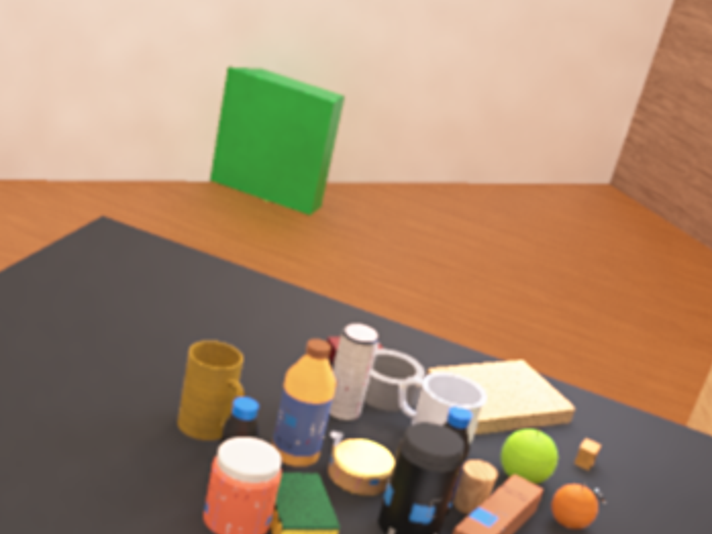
**What is the depth value of the can @ (351, 369) in centimeters? Roughly is fine.**
157

**what is distance of the cylinder @ (474, 486) to the camera
(in centimeters) Roughly is fine.**
144

**From the camera's point of view, is point (488, 439) more than 400 cm away?**
No

**If you measured straight from point (325, 498) to the bottle @ (304, 406) with a ruler, what would you get in centimeters? Roughly is fine.**
13

**Not the pixel distance, the real one: how far is the cylinder @ (474, 486) from the can @ (351, 369) in centimeters? Roughly is fine.**
25

**How far back from the lens is the bottle @ (304, 406) in centimeters? Roughly is fine.**
144

